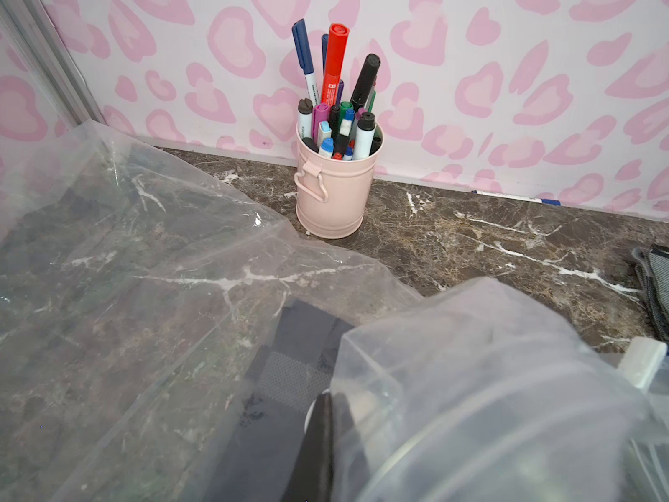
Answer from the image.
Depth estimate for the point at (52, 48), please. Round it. Somewhere near 34 cm.
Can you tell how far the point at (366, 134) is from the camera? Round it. Roughly 26 cm from the viewpoint.
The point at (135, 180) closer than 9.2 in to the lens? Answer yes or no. No
